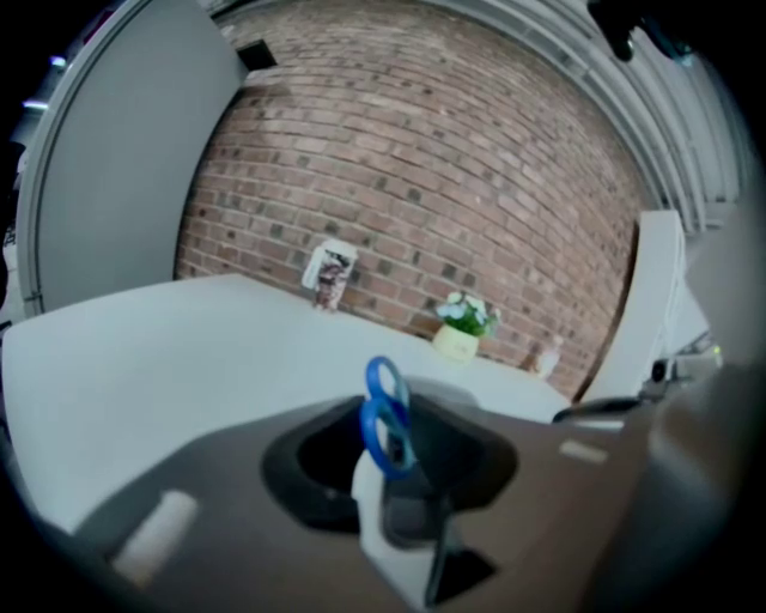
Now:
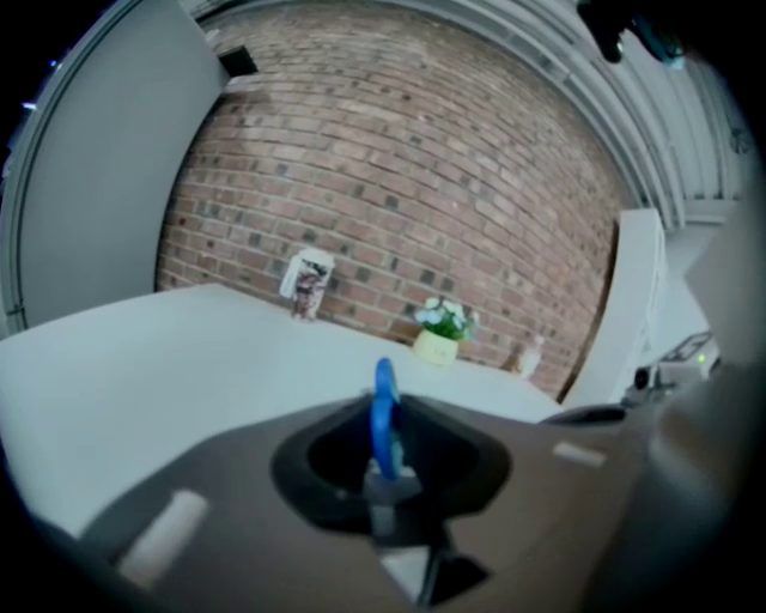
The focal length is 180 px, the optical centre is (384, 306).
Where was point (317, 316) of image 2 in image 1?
[338, 308]
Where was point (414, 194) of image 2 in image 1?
[437, 188]
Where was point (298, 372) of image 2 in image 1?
[322, 362]
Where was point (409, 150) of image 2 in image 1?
[432, 143]
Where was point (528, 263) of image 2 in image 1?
[549, 262]
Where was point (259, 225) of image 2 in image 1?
[280, 216]
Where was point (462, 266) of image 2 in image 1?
[484, 261]
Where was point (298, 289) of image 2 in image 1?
[321, 279]
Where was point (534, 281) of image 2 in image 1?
[555, 280]
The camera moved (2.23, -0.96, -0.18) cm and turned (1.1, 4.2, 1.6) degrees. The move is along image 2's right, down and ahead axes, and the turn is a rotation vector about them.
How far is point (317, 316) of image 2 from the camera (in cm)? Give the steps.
Same point in image 1: (338, 308)
Lens distortion: small
Without the rotation = (338, 308) rotated by (-1.1, -4.2, -1.6) degrees = (324, 313)
Shift in x = 324 - 317 = 7 px, too small to triangulate
Estimated depth ≈ 53.3 cm
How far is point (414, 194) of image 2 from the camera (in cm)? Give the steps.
Same point in image 1: (437, 188)
Lens distortion: too large to triangulate
Estimated depth ≈ 48.7 cm
